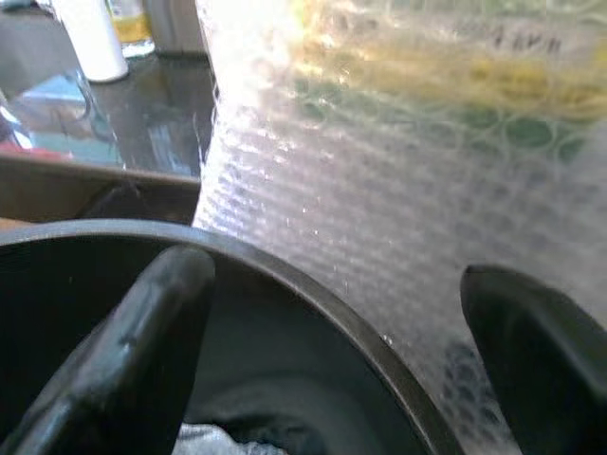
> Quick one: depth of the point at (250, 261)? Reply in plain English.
Maybe 5.3 inches.
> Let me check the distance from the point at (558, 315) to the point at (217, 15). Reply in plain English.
roughly 4.5 inches
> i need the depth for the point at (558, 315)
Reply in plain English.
The depth is 2.7 inches.
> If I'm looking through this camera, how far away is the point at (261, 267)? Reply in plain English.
Close to 5.3 inches.
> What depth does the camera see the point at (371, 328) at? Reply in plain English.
About 4.4 inches.
